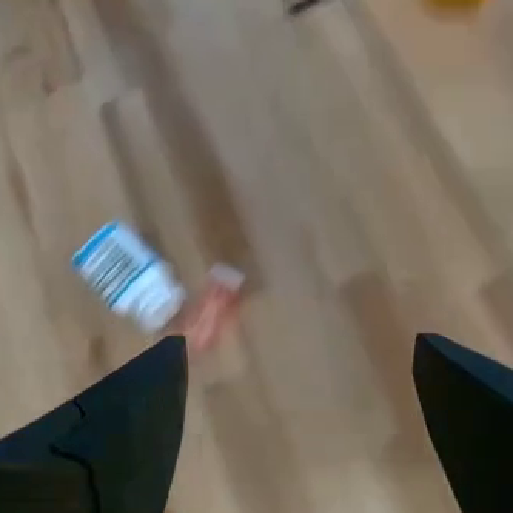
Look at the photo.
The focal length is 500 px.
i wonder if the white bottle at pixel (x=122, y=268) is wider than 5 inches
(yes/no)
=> no
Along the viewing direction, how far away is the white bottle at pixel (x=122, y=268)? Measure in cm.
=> 38.1 centimeters
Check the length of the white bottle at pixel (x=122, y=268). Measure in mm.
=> 89 millimeters
